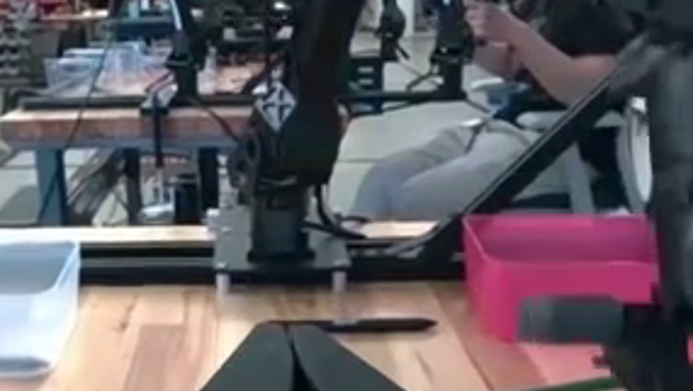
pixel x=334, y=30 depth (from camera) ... 0.672 m.
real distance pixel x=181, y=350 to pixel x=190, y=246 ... 0.214 m.
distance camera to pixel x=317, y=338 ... 0.100 m.
